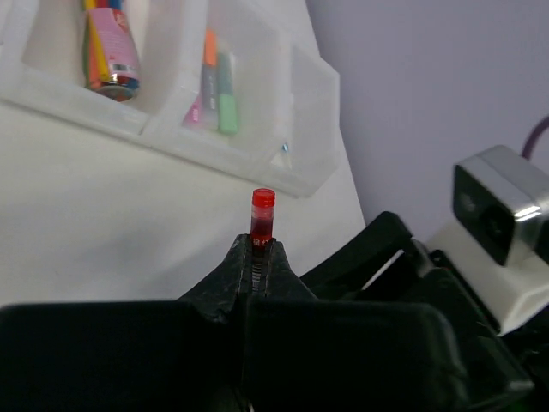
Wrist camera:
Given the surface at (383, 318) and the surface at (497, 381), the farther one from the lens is the surface at (497, 381).
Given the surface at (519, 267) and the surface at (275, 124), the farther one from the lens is the surface at (275, 124).
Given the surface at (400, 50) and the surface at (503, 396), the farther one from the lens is the surface at (400, 50).
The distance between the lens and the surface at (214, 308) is 7.1 cm.
